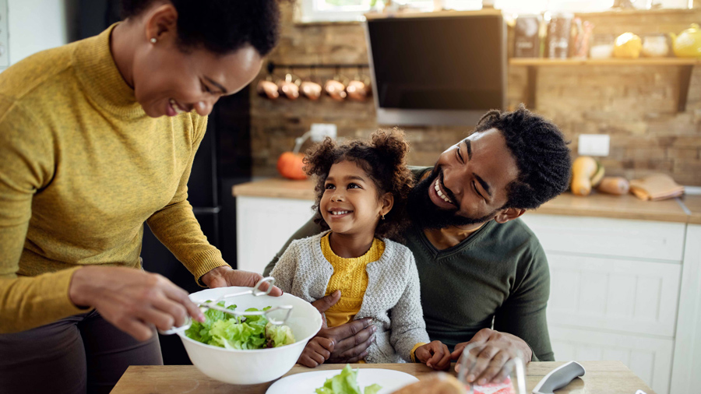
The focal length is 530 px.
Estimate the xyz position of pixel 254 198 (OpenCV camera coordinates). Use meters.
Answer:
(-0.50, 0.01, 2.73)

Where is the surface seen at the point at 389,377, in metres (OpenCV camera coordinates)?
(0.07, 0.32, 0.95)

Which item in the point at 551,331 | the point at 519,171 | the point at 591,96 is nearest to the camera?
the point at 519,171

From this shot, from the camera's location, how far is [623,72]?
8.99 ft

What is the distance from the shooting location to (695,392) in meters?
2.22

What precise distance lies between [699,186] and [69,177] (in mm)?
2946

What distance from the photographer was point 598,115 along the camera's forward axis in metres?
2.81

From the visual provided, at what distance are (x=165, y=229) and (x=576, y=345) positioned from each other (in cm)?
191

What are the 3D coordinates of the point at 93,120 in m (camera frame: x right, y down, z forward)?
(-0.43, -0.13, 0.87)

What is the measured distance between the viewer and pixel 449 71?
2703 mm

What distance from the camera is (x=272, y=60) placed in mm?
3215

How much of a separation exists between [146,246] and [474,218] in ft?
6.49

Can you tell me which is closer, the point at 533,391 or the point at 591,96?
the point at 533,391

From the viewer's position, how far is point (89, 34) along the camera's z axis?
2715 millimetres

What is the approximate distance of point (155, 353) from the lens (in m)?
1.26

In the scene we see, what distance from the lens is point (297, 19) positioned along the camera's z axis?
3.14 meters

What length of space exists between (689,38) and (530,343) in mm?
1901

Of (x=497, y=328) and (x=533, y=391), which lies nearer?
(x=533, y=391)

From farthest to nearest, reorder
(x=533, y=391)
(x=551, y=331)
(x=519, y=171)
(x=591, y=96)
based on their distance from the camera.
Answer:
(x=591, y=96) → (x=551, y=331) → (x=519, y=171) → (x=533, y=391)

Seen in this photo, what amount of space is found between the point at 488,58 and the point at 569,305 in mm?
1225

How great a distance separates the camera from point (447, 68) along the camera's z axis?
8.86ft

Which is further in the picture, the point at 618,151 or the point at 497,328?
the point at 618,151

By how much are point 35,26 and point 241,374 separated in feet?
8.11
